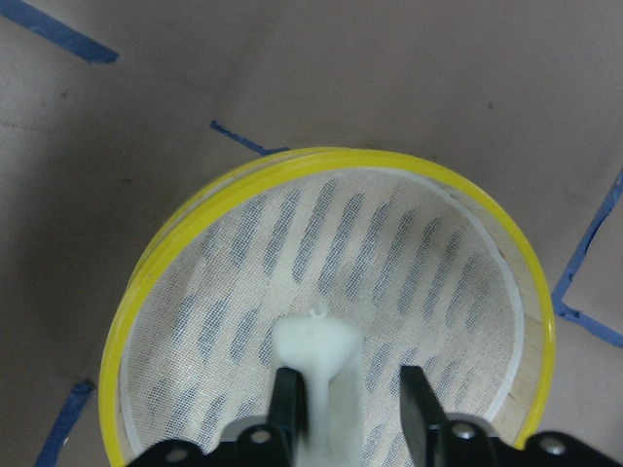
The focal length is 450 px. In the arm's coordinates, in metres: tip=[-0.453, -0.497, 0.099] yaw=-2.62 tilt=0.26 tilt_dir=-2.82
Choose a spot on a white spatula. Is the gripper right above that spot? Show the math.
White spatula: pixel (316, 351)
Where the gripper would land: (347, 393)
Offset right in the picture ≈ -0.011 m
Offset up in the picture ≈ 0.015 m
Picture right, in the arm's axes = (cos(yaw), sin(yaw)) = (cos(-2.62), sin(-2.62)) = (-0.867, -0.498)
Picture up, in the arm's axes = (-sin(yaw), cos(yaw)) = (0.498, -0.867)
Move = offset right × picture right + offset up × picture up = -0.011 × (-0.867, -0.498) + 0.015 × (0.498, -0.867) = (0.017, -0.008) m
Target = tip + move = (-0.453, -0.497) + (0.017, -0.008) = (-0.436, -0.505) m
Distance to move = √(0.017² + (-0.008)²) = 0.019 m
Lined up (within 0.02 m)? 0.019 < 0.02, so yes
